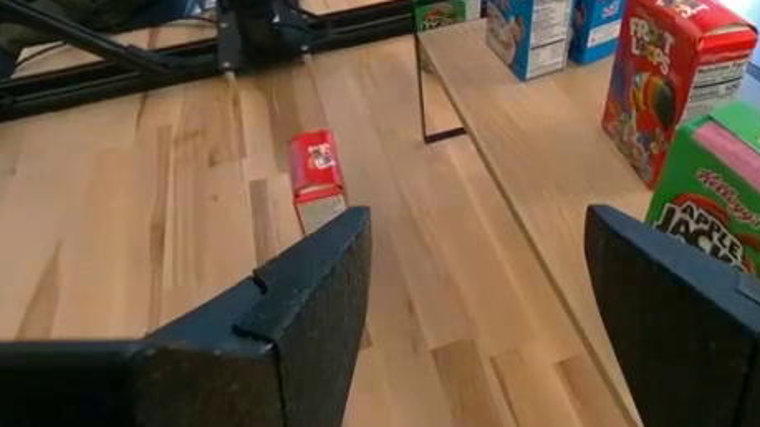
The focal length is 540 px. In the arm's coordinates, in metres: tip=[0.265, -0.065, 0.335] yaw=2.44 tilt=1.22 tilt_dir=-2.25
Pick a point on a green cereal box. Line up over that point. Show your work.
Green cereal box: at (757, 202)
Where the gripper would land: below the image
Gap right in the image ≈ 0.117 m
Gap up in the image ≈ 0.077 m
Image right, in the arm's axes = (cos(yaw), sin(yaw)) = (cos(2.44), sin(2.44)) = (-0.764, 0.645)
Image up, in the arm's axes = (-sin(yaw), cos(yaw)) = (-0.645, -0.764)
Move = gap right · image right + gap up · image up = 0.117 · (-0.764, 0.645) + 0.077 · (-0.645, -0.764) = (-0.139, 0.017) m
Goal = tip + move = (0.265, -0.065) + (-0.139, 0.017) = (0.126, -0.048) m
Distance to move = √((-0.139)² + 0.017²) = 0.140 m
Lined up to begin with (within 0.02 m)? 0.140 ≥ 0.02, so no
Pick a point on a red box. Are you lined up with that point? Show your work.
Red box: at (686, 42)
Where the gripper would land: below the image
Gap right in the image ≈ 0.128 m
Gap up in the image ≈ 0.193 m
Image right, in the arm's axes = (cos(yaw), sin(yaw)) = (cos(2.44), sin(2.44)) = (-0.764, 0.645)
Image up, in the arm's axes = (-sin(yaw), cos(yaw)) = (-0.645, -0.764)
Move = gap right · image right + gap up · image up = 0.128 · (-0.764, 0.645) + 0.193 · (-0.645, -0.764) = (-0.222, -0.065) m
Goal = tip + move = (0.265, -0.065) + (-0.222, -0.065) = (0.043, -0.130) m
Distance to move = √((-0.222)² + (-0.065)²) = 0.231 m
Lined up (within 0.02 m)? 0.231 ≥ 0.02, so no
